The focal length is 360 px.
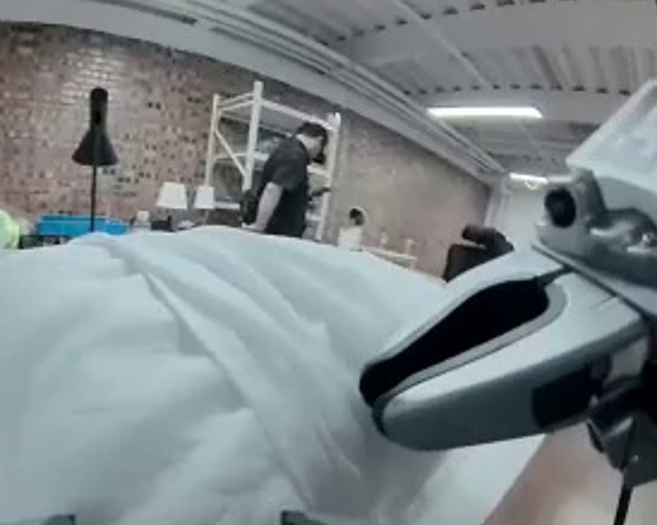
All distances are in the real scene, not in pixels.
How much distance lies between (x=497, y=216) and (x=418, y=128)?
8.346ft

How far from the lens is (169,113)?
2.935 meters

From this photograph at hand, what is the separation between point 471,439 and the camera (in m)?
0.131

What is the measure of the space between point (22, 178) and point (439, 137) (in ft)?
18.132

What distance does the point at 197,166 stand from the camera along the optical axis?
3209 millimetres

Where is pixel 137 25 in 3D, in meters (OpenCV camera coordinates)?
(-1.357, -2.073, 2.592)

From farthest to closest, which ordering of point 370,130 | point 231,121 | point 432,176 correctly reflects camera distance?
point 432,176 > point 370,130 > point 231,121

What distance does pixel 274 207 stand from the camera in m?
2.149

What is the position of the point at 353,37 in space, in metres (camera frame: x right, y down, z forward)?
(0.407, -2.370, 3.898)

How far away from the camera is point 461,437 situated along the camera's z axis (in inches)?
5.17

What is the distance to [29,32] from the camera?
1.987m

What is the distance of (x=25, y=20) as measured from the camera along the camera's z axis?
6.308 feet

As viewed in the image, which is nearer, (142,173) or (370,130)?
(142,173)

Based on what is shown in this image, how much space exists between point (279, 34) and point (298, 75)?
0.729m

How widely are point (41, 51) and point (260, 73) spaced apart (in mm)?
2014

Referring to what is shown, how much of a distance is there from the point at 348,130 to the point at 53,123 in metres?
3.283

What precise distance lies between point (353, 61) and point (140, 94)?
228.6 cm

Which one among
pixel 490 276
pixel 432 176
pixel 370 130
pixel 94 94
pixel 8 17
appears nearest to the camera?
pixel 490 276

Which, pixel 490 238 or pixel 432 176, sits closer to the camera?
pixel 490 238

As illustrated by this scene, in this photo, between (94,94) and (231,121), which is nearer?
(94,94)

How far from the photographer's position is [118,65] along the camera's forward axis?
2.546 metres

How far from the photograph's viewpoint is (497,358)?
137 millimetres

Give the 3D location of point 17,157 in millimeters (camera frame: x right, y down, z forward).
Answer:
(-2166, -935, 2046)
